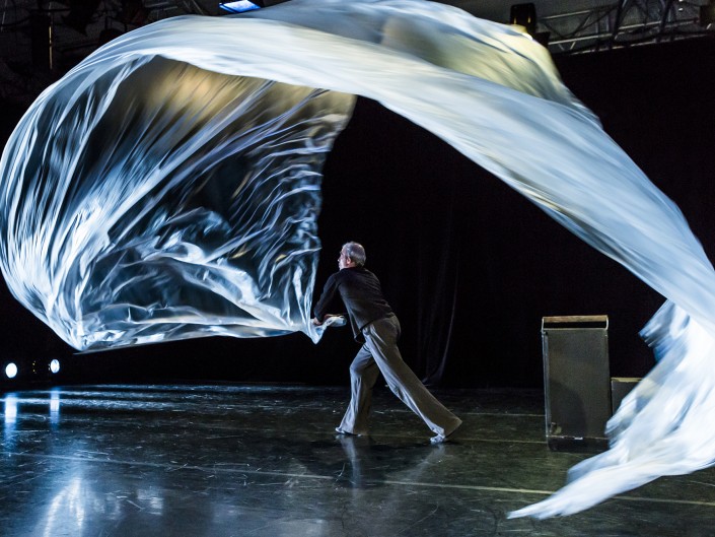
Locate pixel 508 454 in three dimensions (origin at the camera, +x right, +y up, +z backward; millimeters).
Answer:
(1075, -1321, -5402)

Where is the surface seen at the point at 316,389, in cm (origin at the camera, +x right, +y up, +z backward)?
(-57, -170, -1070)

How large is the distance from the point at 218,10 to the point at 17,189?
7.61m

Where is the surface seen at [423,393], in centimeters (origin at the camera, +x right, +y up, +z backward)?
(50, -95, -576)

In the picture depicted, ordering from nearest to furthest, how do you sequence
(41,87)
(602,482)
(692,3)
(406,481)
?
(602,482) < (406,481) < (692,3) < (41,87)

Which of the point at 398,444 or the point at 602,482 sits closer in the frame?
the point at 602,482

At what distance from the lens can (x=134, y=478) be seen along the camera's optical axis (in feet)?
15.4

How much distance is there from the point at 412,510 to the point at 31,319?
379 inches

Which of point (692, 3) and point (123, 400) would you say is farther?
point (692, 3)

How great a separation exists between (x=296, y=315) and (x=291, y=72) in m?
2.39

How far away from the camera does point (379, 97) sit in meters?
2.96

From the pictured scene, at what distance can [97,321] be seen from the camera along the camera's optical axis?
15.8ft

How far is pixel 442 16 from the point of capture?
11.6 feet

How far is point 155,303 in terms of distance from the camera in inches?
200

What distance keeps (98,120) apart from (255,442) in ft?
9.20

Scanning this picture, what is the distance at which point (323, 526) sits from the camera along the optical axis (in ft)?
11.6

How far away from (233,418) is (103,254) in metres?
3.09

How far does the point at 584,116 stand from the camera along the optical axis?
322 centimetres

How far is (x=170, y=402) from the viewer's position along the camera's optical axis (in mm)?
9242

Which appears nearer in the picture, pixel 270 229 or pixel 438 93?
pixel 438 93

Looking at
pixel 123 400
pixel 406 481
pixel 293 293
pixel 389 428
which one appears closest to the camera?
pixel 406 481

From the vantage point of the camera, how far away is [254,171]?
227 inches

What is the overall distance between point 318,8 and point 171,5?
862 cm
